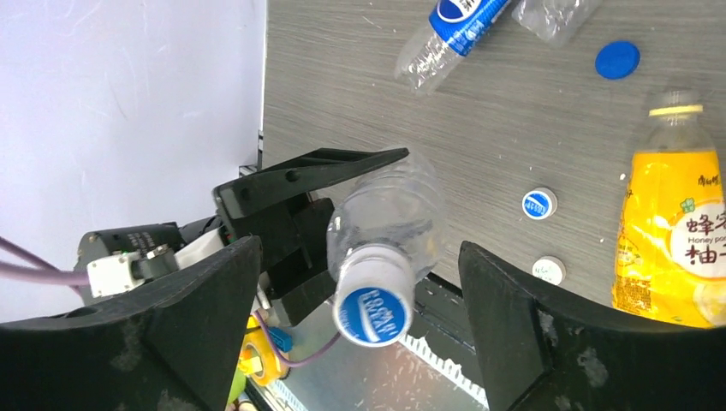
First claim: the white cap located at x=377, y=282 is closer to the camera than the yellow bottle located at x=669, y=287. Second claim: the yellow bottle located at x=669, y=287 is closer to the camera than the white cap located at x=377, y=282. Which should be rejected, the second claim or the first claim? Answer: The second claim.
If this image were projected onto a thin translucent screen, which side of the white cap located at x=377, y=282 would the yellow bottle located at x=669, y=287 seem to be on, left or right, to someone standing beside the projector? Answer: Right.
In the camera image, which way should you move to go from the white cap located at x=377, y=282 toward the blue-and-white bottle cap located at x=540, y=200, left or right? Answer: Right.
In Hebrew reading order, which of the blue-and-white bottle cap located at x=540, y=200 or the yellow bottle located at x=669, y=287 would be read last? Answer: The blue-and-white bottle cap.
